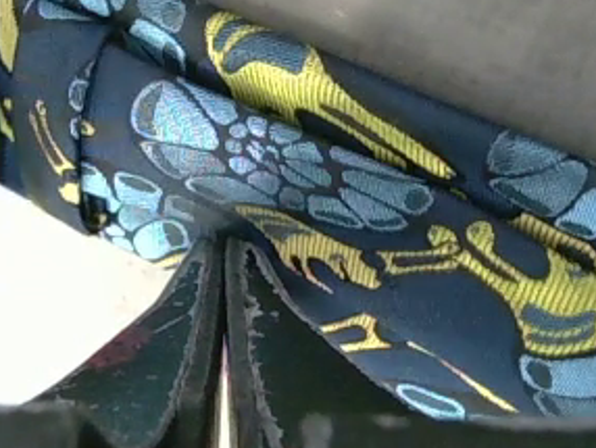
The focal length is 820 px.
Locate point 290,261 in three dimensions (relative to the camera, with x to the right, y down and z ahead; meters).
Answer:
(-0.001, 0.005, 0.126)

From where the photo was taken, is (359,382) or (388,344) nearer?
(359,382)

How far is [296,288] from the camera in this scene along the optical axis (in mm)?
128

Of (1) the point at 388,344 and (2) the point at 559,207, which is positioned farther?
(1) the point at 388,344

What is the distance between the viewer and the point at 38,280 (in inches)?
7.92

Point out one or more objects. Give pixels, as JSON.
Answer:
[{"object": "tie", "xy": [415, 196]}]

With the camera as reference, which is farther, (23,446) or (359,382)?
(359,382)

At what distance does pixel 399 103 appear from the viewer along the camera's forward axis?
10.4 centimetres

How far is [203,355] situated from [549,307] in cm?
4.6

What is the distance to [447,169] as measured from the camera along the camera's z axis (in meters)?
0.11

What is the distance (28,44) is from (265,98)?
1.56 inches

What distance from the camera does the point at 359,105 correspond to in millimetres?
106

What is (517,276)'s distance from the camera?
0.357 ft

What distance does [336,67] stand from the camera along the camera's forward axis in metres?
0.10

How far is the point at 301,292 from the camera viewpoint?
5.04 inches

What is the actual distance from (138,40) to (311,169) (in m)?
0.03

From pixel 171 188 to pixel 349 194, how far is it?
0.098ft

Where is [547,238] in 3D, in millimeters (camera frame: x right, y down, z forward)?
(32, 2, 107)
